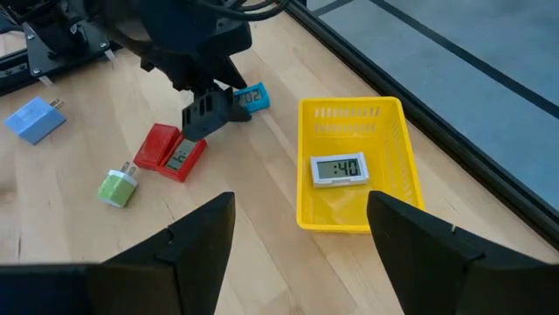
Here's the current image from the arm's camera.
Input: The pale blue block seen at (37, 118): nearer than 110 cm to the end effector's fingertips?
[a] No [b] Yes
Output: b
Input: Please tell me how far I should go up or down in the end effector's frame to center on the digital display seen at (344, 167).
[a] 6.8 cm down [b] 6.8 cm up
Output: a
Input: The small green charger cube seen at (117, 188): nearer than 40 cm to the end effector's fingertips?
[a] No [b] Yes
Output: b
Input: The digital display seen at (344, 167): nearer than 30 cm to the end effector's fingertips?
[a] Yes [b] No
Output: a
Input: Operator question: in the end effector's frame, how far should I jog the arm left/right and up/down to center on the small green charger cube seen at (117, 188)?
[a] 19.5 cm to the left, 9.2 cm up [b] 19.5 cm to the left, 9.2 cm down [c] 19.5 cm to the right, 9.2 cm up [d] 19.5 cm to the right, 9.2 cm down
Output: b
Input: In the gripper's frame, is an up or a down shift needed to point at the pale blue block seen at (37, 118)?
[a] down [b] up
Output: a
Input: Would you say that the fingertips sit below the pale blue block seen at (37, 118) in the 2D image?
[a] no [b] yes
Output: b
